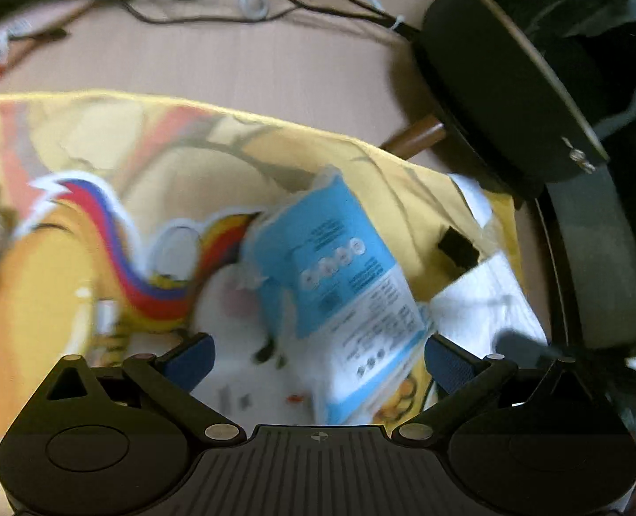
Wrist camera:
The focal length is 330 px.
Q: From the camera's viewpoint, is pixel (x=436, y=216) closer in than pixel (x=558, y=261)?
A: yes
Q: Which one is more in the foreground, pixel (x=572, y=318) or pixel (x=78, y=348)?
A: pixel (x=78, y=348)
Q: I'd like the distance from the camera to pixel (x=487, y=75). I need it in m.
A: 0.171
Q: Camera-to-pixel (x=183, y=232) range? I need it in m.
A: 0.159
